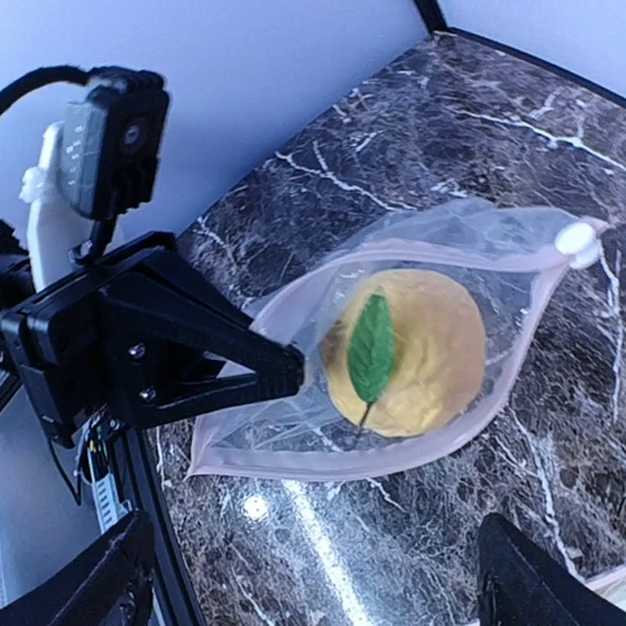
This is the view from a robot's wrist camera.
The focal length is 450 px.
<question>Lateral offset, tool tip to the yellow fruit at pixel <434, 384> in cm? A rough figure will do. Reply in plain English.</question>
<answer>Around 5 cm to the right.</answer>
<question>How far forward is the yellow fruit at pixel <434, 384>, measured from the fingertips along where the gripper points in cm? A rough figure will do. Reply in plain English.</question>
<answer>8 cm ahead.</answer>
